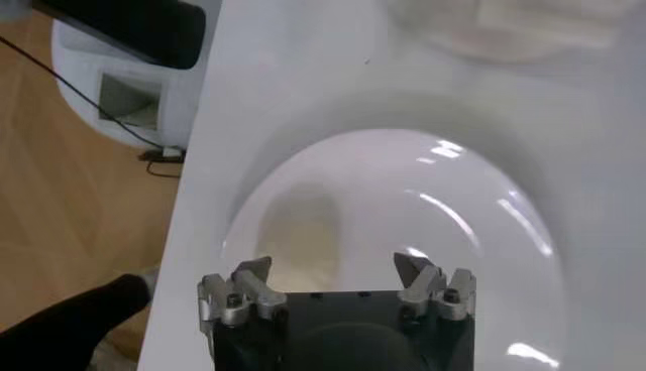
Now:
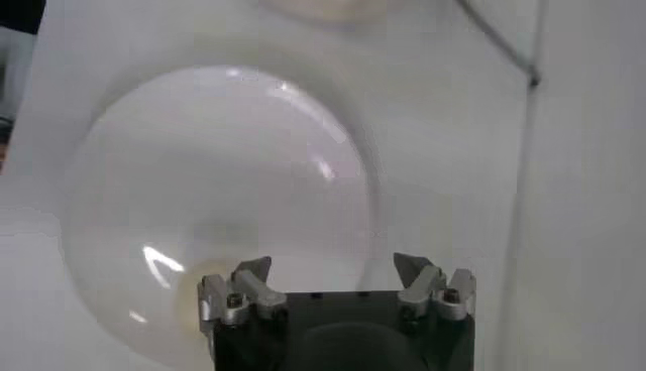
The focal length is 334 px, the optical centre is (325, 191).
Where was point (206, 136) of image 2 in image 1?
[361, 205]
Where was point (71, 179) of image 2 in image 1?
[228, 255]
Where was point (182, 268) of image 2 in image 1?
hidden
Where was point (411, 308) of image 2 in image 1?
on the gripper
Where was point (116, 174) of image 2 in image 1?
[269, 248]
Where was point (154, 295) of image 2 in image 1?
out of view
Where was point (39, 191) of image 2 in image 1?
[199, 259]
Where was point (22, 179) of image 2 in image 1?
[185, 247]
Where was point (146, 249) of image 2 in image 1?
hidden
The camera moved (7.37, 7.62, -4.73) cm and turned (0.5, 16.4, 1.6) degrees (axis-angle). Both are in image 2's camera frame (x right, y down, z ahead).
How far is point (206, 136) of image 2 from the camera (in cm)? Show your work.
In image 1: (361, 205)
Lens distortion: small
Without the rotation = (361, 205) rotated by (-0.5, -16.4, -1.6) degrees = (265, 208)
Shift in y = 208 - 136 = 72 px
Pixels from centre = 208 - 191 = 17 px
Depth = (focal length × move down - pixels from centre × move ahead) / shift = (334 × 7.62 - 17 × (-4.73)) / 72 = (2545.08 - (-80.41)) / 72 = 2625.49 / 72 = 36.5 cm
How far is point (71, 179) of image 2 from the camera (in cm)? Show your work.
In image 1: (228, 255)
Lens distortion: small
Without the rotation = (228, 255) rotated by (-0.5, -16.4, -1.6) degrees = (113, 272)
Shift in y = 272 - 179 = 93 px
Pixels from centre = 272 - 191 = 81 px
Depth = (focal length × move down - pixels from centre × move ahead) / shift = (334 × 7.62 - 81 × (-4.73)) / 93 = (2545.08 - (-383.13)) / 93 = 2928.21 / 93 = 31.5 cm
